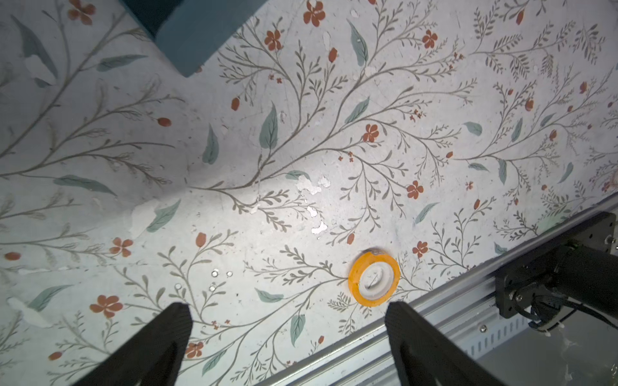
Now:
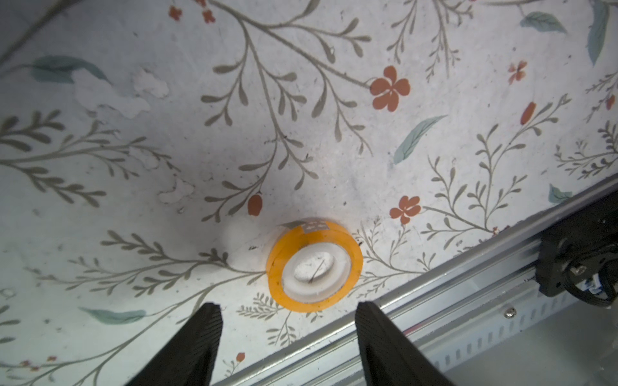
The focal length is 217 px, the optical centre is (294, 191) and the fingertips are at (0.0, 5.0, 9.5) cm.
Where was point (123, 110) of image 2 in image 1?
[311, 191]
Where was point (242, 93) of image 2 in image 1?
[356, 187]
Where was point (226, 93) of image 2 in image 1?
[350, 187]
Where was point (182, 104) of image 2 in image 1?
[333, 190]
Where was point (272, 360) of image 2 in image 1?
[338, 346]
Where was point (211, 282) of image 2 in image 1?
[320, 281]
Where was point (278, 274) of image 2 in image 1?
[357, 278]
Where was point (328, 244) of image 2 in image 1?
[383, 264]
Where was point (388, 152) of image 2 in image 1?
[413, 217]
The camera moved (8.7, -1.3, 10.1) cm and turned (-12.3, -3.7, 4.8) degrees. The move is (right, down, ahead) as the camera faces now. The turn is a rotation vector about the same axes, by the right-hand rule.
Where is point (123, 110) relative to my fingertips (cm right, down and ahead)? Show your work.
Same point in image 1: (311, 191)
Lens distortion: small
With the camera's turn undone = (311, 191) rotated by (12.3, 3.7, -4.8) degrees = (324, 141)
Parallax in x = 324 - 123 = 201 px
Pixels from centre = 324 - 294 = 30 px
Depth = (focal length * move right - pixels from centre * move ahead) / parallax = (217 * 8.7 - 30 * 10.1) / 201 = (1887.9 - 303) / 201 = 1584.9 / 201 = 7.9 cm
Right of the camera: about -6.2 cm
Down from the camera: about -2.8 cm
From the fingertips = (right, down, depth) - fingertips = (-6.2, -2.8, 7.9) - (0.0, 5.0, 9.5) = (-6.2, -7.8, -1.6) cm
If I closed now, would that point be between the fingertips? no
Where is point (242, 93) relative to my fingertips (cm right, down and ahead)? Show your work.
Same point in image 1: (356, 187)
Lens distortion: small
With the camera's turn undone = (356, 187) rotated by (12.3, 3.7, -4.8) degrees = (371, 133)
Parallax in x = 371 - 242 = 129 px
Pixels from centre = 371 - 294 = 77 px
Depth = (focal length * move right - pixels from centre * move ahead) / parallax = (217 * 8.7 - 77 * 10.1) / 129 = (1887.9 - 777.7) / 129 = 1110.2 / 129 = 8.6 cm
Right of the camera: about -2.0 cm
Down from the camera: about -3.6 cm
From the fingertips = (right, down, depth) - fingertips = (-2.0, -3.6, 8.6) - (0.0, 5.0, 9.5) = (-2.0, -8.6, -0.9) cm
If I closed now, would that point be between the fingertips? no
